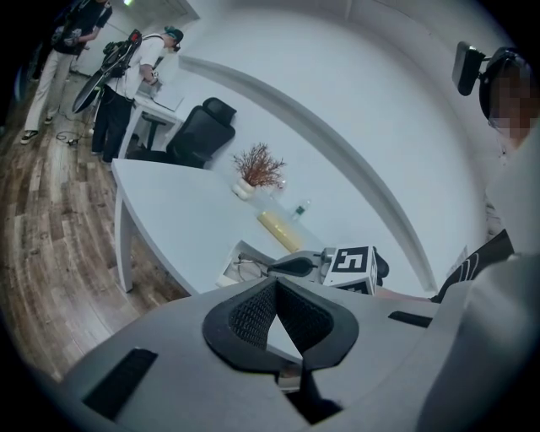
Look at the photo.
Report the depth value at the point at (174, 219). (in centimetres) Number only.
23.3
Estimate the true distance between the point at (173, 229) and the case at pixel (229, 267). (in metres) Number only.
0.137
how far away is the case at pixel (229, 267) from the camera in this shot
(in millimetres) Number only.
233
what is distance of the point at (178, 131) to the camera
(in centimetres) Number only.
90.8
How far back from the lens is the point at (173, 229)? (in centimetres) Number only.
21.6
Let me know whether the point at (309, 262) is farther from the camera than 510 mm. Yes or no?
No.
